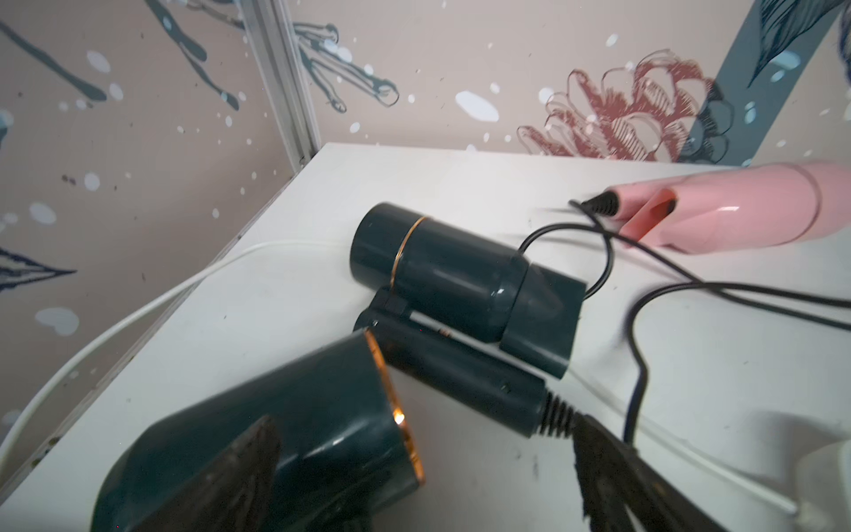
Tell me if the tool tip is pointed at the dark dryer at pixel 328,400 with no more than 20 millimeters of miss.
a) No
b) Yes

a)

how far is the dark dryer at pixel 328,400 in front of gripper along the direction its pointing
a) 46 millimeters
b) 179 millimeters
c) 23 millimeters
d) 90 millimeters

c)

